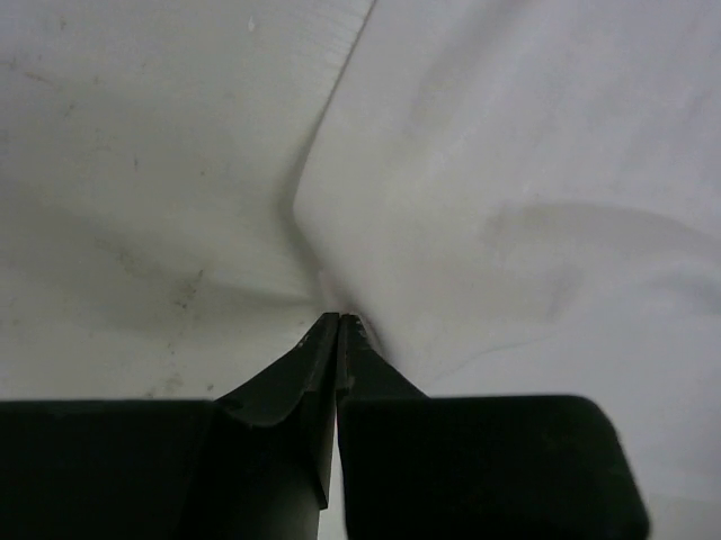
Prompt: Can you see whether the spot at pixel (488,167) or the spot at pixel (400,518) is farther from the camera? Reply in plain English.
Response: I think the spot at pixel (488,167).

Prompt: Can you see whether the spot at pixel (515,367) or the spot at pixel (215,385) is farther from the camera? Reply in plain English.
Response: I think the spot at pixel (515,367).

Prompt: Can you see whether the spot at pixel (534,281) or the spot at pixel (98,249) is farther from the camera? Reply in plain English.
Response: I think the spot at pixel (534,281).

